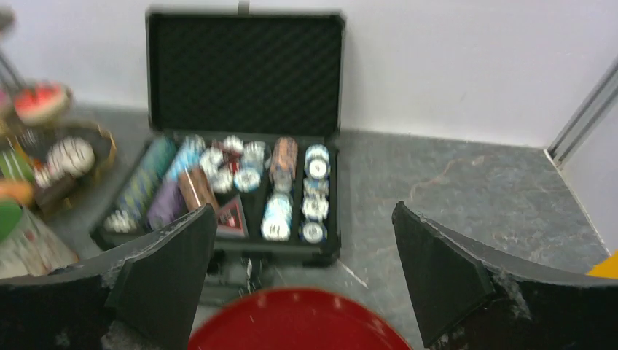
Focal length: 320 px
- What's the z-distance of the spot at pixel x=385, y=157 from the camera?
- That's 23.3 inches.
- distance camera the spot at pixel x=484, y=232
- Somewhere near 18.8 inches.
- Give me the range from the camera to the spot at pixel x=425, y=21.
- Approximately 20.2 inches.
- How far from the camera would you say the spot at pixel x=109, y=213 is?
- Around 16.8 inches.
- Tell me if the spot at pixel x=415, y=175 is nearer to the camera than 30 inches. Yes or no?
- Yes.
